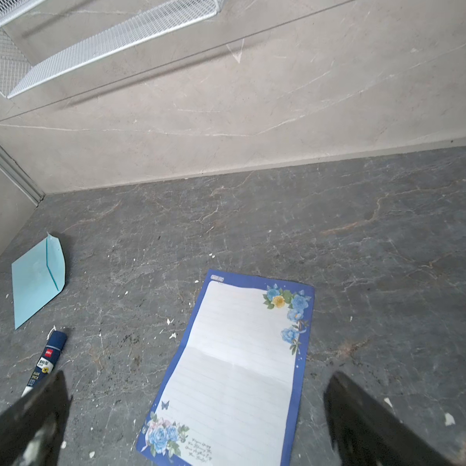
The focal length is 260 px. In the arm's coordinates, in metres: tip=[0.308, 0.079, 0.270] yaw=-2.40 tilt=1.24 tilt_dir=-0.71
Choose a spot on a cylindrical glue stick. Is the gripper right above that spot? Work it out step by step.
Cylindrical glue stick: pixel (57, 337)
Spot straight below the gripper: (274, 455)
Gap right in the picture ≈ -0.333 m
Gap up in the picture ≈ 0.161 m
Picture right, in the arm's axes = (cos(yaw), sin(yaw)) = (cos(-2.40), sin(-2.40)) = (-0.737, -0.675)
Picture up, in the arm's axes = (-sin(yaw), cos(yaw)) = (0.675, -0.737)
Move = gap right × picture right + gap up × picture up = -0.333 × (-0.737, -0.675) + 0.161 × (0.675, -0.737) = (0.354, 0.106) m
Target = tip + move = (0.308, 0.079) + (0.354, 0.106) = (0.662, 0.185) m
Distance to move = √(0.354² + 0.106²) = 0.370 m
Lined up (within 0.02 m)? 0.370 ≥ 0.02, so no
